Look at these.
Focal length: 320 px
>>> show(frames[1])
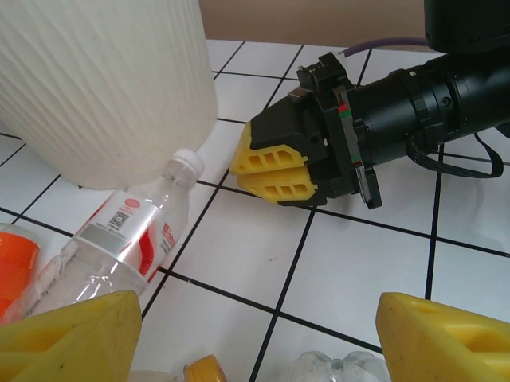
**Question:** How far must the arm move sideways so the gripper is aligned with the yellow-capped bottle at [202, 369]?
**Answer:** 1.2 inches left

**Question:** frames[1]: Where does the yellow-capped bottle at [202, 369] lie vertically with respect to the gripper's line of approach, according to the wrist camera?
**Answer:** 3.9 inches down

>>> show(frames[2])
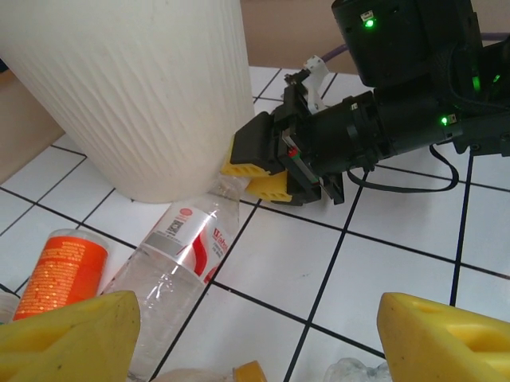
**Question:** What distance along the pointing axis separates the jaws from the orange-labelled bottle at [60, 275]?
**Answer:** about 5.6 inches

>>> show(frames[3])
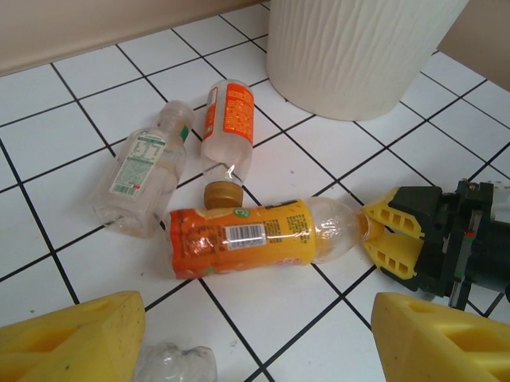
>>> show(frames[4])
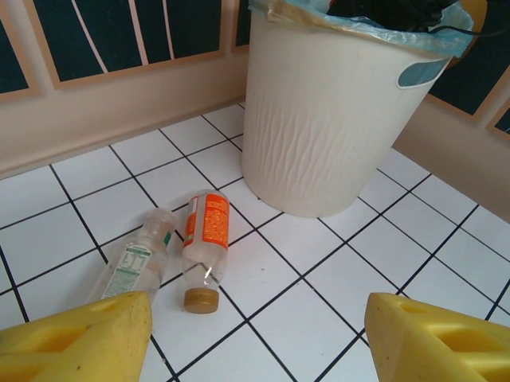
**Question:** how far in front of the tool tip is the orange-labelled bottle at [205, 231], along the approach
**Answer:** about 10.4 inches

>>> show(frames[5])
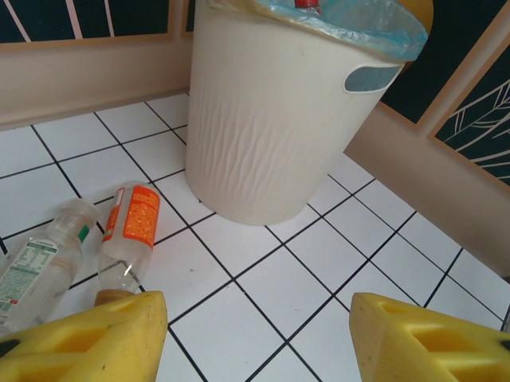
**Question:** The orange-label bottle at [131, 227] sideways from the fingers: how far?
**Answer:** 5.6 inches left

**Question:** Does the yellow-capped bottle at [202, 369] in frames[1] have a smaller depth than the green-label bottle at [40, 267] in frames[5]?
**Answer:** yes

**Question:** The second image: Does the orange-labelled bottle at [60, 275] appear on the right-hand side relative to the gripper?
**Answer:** no

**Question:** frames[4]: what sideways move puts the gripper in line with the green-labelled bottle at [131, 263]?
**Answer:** 5.5 inches left

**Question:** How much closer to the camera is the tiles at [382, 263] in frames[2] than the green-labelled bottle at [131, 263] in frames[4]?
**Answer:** 2.7 inches

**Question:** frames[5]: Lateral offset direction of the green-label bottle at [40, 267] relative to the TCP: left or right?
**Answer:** left

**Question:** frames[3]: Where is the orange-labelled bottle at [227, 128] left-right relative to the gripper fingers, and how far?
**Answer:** 1.2 inches left

